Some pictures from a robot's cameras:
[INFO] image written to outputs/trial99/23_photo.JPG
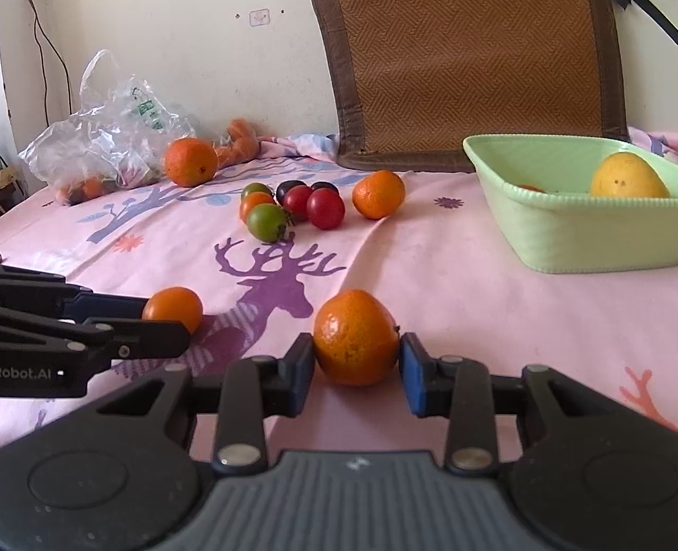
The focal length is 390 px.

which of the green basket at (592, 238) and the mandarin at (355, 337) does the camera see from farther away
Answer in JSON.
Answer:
{"estimate": "green basket"}
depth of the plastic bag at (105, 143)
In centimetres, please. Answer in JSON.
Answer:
{"estimate_cm": 50}
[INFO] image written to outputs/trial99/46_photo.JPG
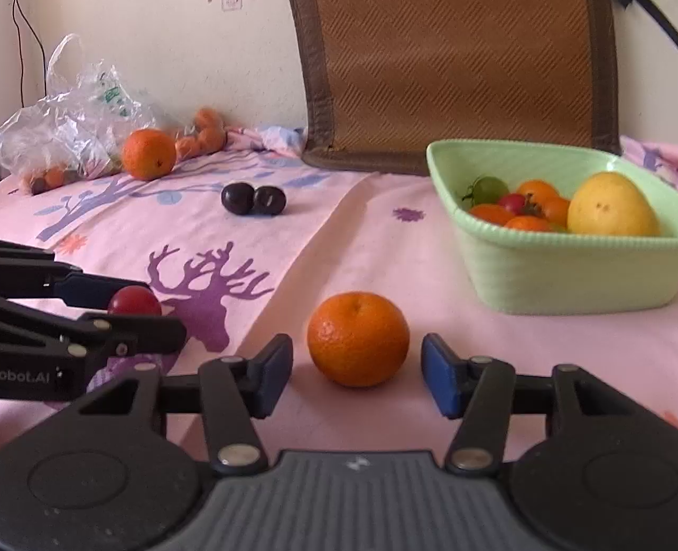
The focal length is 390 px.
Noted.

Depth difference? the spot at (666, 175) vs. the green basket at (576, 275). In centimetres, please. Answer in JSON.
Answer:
{"estimate_cm": 16}
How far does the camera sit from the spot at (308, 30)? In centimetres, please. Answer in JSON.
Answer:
{"estimate_cm": 43}
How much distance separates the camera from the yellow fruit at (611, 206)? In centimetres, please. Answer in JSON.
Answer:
{"estimate_cm": 17}
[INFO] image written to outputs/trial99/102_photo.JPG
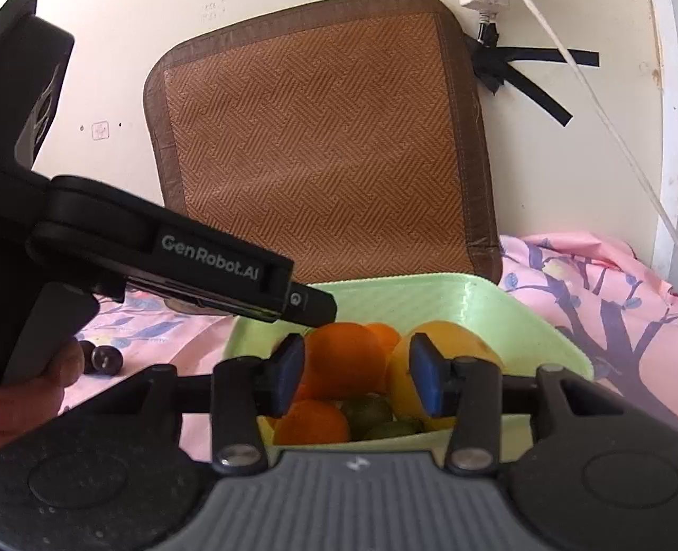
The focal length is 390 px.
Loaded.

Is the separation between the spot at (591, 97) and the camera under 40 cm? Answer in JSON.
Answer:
{"estimate": true}
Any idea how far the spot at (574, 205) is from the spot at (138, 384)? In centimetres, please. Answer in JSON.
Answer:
{"estimate_cm": 48}
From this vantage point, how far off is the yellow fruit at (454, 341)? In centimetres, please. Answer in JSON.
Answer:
{"estimate_cm": 17}
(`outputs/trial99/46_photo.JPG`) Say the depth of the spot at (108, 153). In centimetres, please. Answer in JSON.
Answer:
{"estimate_cm": 45}
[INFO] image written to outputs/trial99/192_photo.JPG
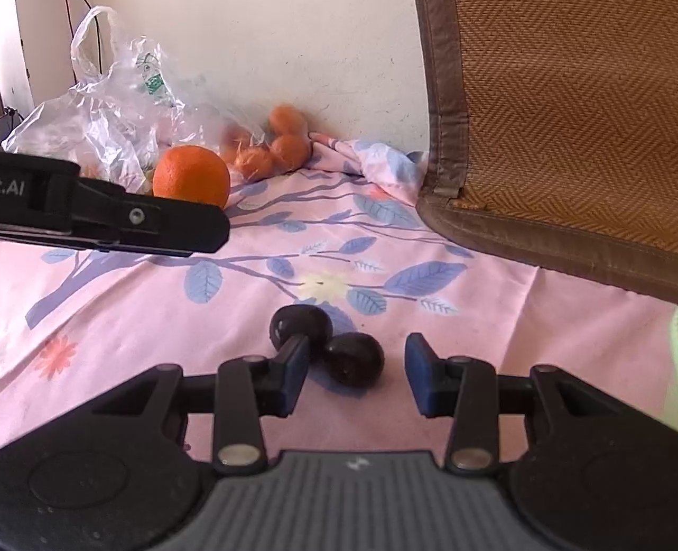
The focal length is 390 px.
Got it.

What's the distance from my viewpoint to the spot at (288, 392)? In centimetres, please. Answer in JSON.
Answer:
{"estimate_cm": 10}
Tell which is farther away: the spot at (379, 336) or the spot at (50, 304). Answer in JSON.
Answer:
{"estimate": "spot at (50, 304)"}
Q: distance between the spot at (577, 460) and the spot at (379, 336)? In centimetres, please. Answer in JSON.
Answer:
{"estimate_cm": 14}
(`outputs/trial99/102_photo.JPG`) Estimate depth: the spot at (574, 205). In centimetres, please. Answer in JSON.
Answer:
{"estimate_cm": 41}
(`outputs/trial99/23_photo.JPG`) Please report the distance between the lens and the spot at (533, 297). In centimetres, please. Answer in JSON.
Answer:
{"estimate_cm": 19}
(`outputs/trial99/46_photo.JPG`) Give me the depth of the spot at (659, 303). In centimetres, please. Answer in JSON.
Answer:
{"estimate_cm": 17}
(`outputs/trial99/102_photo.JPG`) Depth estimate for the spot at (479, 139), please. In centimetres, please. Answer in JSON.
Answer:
{"estimate_cm": 38}
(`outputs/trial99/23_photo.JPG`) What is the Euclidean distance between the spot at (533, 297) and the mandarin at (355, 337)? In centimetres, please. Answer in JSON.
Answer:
{"estimate_cm": 12}
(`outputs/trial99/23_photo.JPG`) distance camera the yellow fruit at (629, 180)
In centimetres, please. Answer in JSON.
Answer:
{"estimate_cm": 19}
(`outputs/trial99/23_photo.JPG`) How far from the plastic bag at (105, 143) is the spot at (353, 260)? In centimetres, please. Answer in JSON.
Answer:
{"estimate_cm": 48}
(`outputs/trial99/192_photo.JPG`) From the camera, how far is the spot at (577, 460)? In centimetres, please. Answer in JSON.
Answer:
{"estimate_cm": 5}
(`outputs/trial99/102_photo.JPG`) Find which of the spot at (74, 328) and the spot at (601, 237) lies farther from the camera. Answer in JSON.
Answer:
{"estimate": "spot at (601, 237)"}
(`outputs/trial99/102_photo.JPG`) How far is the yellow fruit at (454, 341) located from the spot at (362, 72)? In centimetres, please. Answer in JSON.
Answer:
{"estimate_cm": 32}
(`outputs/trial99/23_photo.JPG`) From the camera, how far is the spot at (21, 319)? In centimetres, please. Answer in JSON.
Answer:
{"estimate_cm": 11}
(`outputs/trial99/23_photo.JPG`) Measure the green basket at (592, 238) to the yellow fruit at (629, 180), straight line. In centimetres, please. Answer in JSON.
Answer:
{"estimate_cm": 5}
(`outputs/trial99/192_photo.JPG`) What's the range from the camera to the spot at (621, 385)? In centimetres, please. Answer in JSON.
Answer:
{"estimate_cm": 14}
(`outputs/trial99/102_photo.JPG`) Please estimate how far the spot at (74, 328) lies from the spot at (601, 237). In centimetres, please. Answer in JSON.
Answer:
{"estimate_cm": 48}
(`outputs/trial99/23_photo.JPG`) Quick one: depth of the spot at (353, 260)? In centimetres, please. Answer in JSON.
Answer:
{"estimate_cm": 24}
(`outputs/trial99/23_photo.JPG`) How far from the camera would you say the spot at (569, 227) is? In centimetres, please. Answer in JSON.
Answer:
{"estimate_cm": 18}
